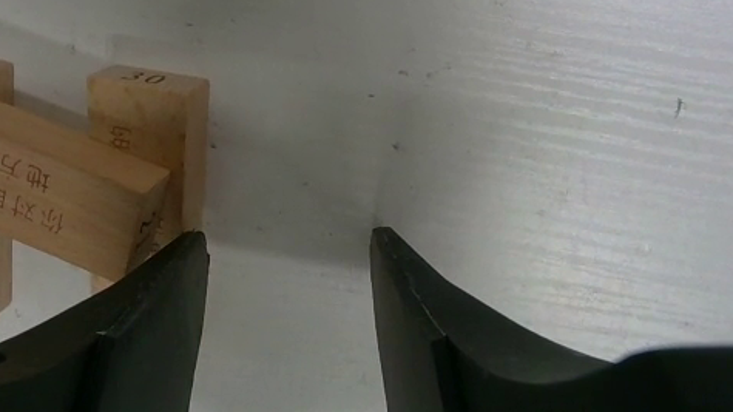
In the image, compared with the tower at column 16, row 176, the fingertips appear lower.
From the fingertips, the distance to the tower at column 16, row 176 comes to 6.3 centimeters.
